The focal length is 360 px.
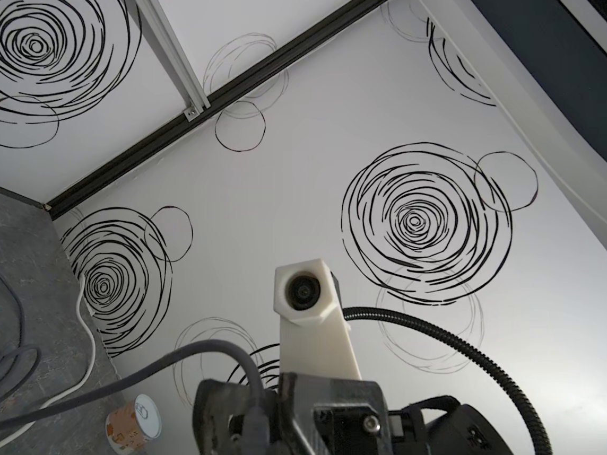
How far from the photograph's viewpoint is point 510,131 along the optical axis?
808 mm

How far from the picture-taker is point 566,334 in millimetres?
714

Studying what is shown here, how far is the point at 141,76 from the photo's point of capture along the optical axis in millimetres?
657

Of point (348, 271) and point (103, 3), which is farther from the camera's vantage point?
point (348, 271)

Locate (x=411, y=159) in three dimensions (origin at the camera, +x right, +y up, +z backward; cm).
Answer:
(21.9, 13.0, -79.9)

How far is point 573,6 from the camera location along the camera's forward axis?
71.27 inches

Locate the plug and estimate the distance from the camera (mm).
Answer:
(253,449), 87 mm

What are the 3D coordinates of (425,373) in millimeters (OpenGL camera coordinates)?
(226, -261, -699)

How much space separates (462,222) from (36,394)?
79.7 cm

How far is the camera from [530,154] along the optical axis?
2.614 feet

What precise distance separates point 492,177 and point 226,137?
0.564 m

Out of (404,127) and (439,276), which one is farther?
(404,127)

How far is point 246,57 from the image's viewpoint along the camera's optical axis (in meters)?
0.789

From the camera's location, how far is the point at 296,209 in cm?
78.0

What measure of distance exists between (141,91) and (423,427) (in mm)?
726

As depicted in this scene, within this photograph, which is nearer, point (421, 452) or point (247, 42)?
point (421, 452)

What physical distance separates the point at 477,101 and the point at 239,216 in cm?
55.1

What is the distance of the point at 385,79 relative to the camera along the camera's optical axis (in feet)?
2.764
